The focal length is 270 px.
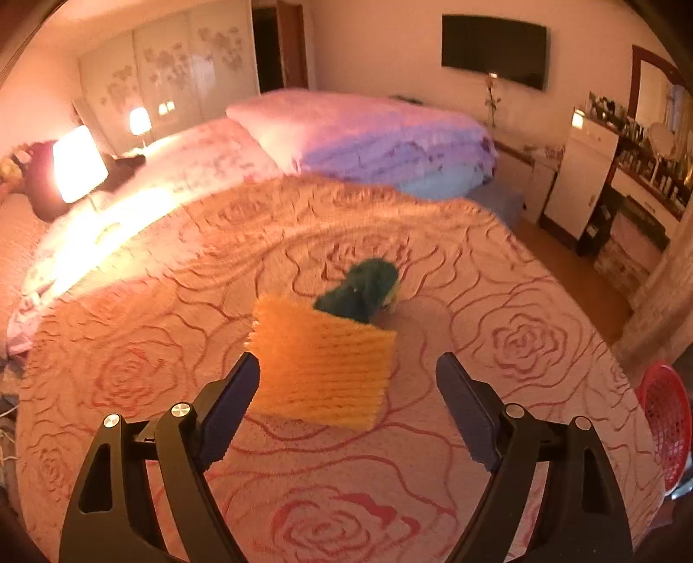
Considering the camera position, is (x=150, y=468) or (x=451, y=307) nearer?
(x=150, y=468)

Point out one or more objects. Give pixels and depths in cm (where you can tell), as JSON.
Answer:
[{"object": "yellow foam net", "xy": [322, 372]}, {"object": "green wrapper", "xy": [361, 287], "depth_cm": 15.8}, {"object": "rose-patterned bedspread", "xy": [541, 346], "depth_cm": 16.1}, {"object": "bed", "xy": [519, 346], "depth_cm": 16.3}]

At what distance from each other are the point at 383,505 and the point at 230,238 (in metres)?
0.281

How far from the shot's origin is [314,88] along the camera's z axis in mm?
3335

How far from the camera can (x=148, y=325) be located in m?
0.176

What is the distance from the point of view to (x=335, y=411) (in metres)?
0.127

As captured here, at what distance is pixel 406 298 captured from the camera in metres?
0.196

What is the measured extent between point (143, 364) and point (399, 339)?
0.620 ft

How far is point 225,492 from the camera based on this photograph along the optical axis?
10.2 cm

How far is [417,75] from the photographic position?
1.855 meters

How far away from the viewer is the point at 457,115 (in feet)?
2.609

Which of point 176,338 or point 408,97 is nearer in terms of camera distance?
point 176,338

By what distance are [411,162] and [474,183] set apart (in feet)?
1.255

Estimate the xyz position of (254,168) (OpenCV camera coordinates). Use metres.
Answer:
(-0.281, -0.370, 0.730)

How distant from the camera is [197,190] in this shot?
26.30 inches

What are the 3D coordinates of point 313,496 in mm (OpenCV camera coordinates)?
(-17, 107, 106)

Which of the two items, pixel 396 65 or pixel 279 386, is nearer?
pixel 279 386

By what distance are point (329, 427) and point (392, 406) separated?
3.8cm
